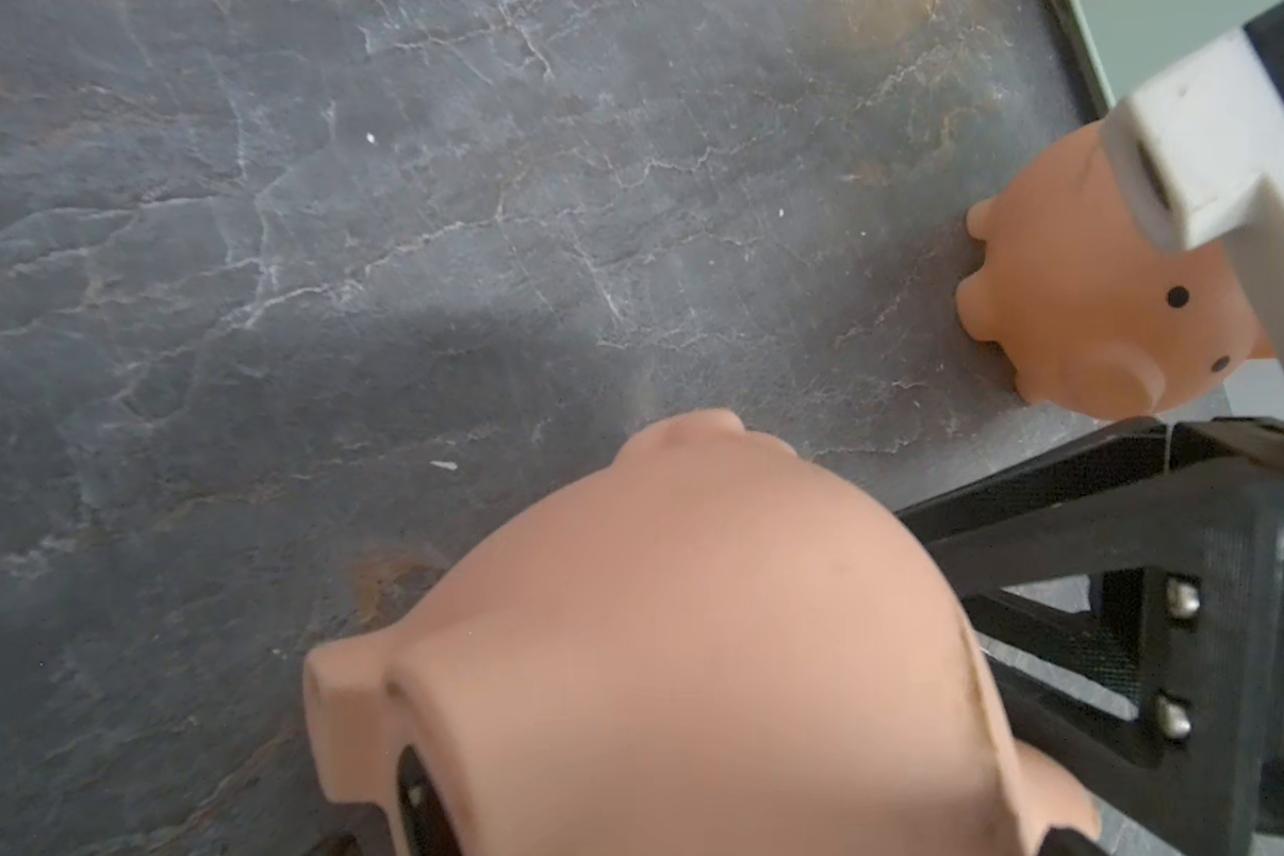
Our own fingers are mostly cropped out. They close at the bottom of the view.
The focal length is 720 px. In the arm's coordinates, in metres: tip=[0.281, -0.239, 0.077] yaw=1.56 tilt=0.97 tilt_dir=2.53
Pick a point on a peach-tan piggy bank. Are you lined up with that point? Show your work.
Peach-tan piggy bank: at (1125, 325)
Spot straight below the gripper: (697, 845)
Error right in the image ≈ 0.207 m
Error up in the image ≈ 0.131 m
Image right, in the arm's axes = (cos(yaw), sin(yaw)) = (cos(1.56), sin(1.56)) = (0.011, 1.000)
Image up, in the arm's axes = (-sin(yaw), cos(yaw)) = (-1.000, 0.011)
Move = error right × image right + error up × image up = 0.207 × (0.011, 1.000) + 0.131 × (-1.000, 0.011) = (-0.129, 0.208) m
Goal = tip + move = (0.281, -0.239) + (-0.129, 0.208) = (0.152, -0.031) m
Distance to move = √((-0.129)² + 0.208²) = 0.245 m
Lined up (within 0.02 m)? 0.245 ≥ 0.02, so no
